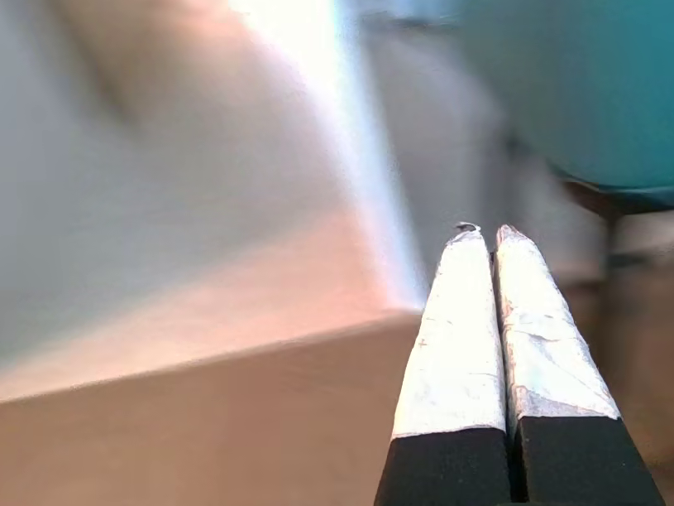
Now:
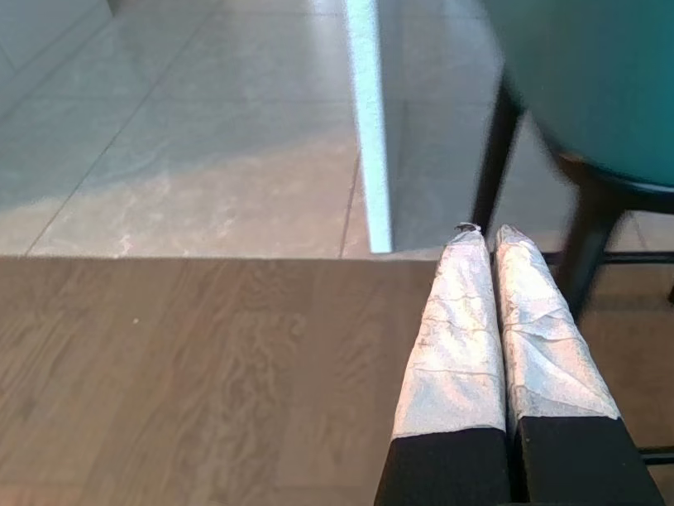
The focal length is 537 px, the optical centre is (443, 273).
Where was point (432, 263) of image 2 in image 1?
hidden
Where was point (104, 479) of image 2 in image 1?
out of view
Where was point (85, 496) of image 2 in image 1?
out of view
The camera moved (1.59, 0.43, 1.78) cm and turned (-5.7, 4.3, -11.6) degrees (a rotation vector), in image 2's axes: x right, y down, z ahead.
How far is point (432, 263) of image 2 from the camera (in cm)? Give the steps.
Same point in image 1: hidden, so can't triangulate
Depth by eye ≈ 104.0 cm
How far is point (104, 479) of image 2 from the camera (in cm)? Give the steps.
Same point in image 1: out of view, so can't triangulate
Depth by eye ≈ 74.8 cm
